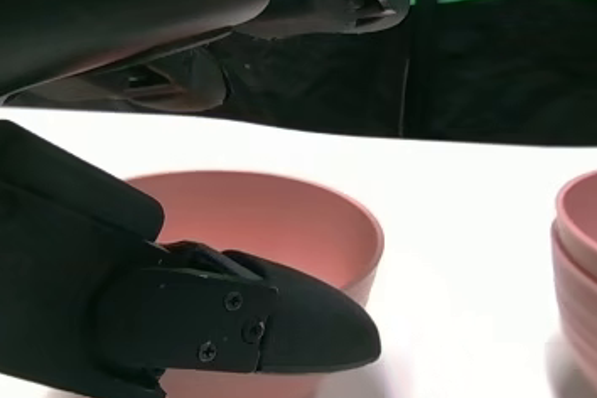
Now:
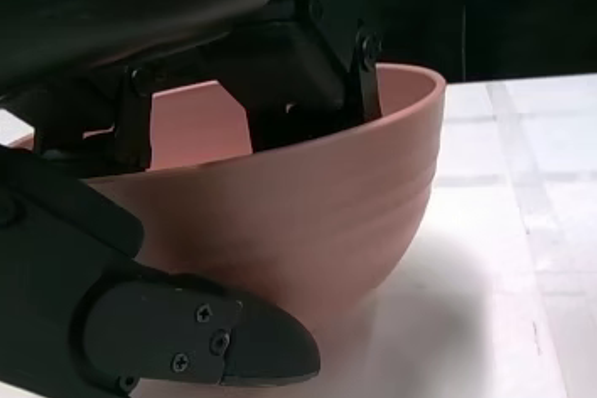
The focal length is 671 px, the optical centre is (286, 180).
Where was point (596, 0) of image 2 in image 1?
[522, 68]
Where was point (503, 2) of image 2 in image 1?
[442, 58]
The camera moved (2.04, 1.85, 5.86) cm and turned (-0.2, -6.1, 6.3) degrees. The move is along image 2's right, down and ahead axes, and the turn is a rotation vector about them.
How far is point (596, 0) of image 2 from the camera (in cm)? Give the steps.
In image 1: (522, 68)
Lens distortion: small
Without the rotation = (522, 68) rotated by (0.2, 6.1, -6.3) degrees = (591, 30)
Disparity in y = 30 - 0 = 30 px
Pixels from centre = 30 - 180 = -150 px
Depth = (focal length * move down - pixels from centre * move ahead) / disparity = (671 * 1.85 - (-150) * 5.86) / 30 = (1241.35 - (-879)) / 30 = 2120.35 / 30 = 70.7 cm
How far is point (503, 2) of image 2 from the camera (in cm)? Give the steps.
In image 1: (442, 58)
Lens distortion: small
Without the rotation = (442, 58) rotated by (0.2, 6.1, -6.3) degrees = (504, 31)
Disparity in y = 31 - 2 = 29 px
Pixels from centre = 31 - 180 = -149 px
Depth = (focal length * move down - pixels from centre * move ahead) / disparity = (671 * 1.85 - (-149) * 5.86) / 29 = (1241.35 - (-873.14)) / 29 = 2114.49 / 29 = 72.9 cm
